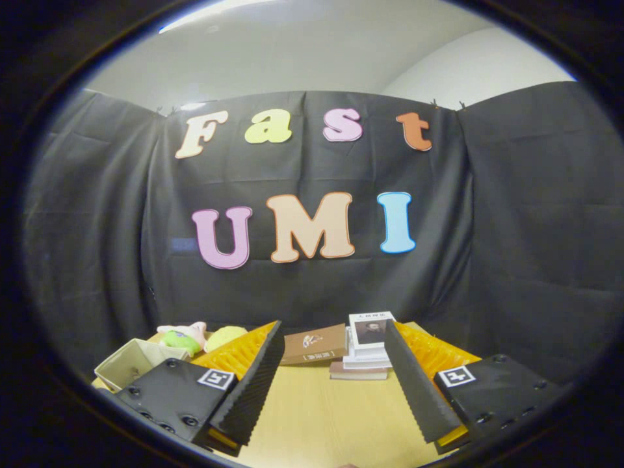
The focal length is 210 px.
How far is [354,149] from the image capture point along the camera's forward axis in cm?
93.8

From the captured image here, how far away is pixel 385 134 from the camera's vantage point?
92.6 centimetres

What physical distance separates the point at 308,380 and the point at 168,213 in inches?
42.31

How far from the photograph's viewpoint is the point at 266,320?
0.917 m

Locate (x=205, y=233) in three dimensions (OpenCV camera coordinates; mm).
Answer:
(-515, -10, 942)

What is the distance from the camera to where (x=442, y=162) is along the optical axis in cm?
89.0

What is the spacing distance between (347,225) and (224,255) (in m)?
0.587

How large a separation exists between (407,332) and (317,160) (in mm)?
955

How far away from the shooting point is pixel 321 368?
543 mm

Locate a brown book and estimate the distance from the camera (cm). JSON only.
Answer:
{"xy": [314, 344], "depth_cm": 59.1}

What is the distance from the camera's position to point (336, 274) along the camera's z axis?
925mm

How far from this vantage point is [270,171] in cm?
94.4

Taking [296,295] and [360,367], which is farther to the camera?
[296,295]

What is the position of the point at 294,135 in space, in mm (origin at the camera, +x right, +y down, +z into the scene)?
(-102, -555, 949)

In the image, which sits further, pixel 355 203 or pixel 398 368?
pixel 355 203

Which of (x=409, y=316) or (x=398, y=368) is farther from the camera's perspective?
(x=409, y=316)

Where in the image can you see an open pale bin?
[129, 366]

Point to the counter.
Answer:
(334, 422)

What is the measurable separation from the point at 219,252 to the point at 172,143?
843mm

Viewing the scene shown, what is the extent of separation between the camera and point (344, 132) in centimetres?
94.8
